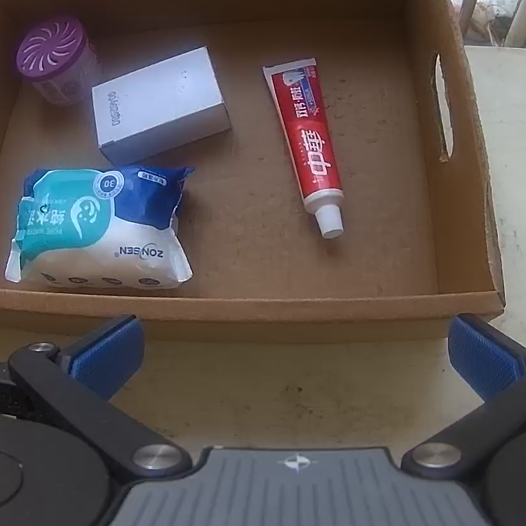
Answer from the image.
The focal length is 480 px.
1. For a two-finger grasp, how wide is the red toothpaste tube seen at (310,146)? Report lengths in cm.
2.9 cm
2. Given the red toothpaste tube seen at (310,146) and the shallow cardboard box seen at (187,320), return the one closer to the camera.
the shallow cardboard box
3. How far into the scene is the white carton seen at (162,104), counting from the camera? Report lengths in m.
0.324 m
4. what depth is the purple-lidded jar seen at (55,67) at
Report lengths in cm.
33.1 cm
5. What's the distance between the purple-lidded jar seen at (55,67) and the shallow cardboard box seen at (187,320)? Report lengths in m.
0.253 m
